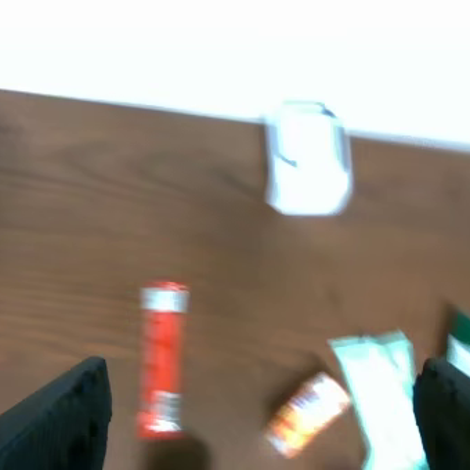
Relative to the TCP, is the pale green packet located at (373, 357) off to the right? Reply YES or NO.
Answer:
YES
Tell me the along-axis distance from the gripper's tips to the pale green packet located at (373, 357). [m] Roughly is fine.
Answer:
0.30 m
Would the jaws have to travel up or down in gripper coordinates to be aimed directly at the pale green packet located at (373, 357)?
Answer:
down
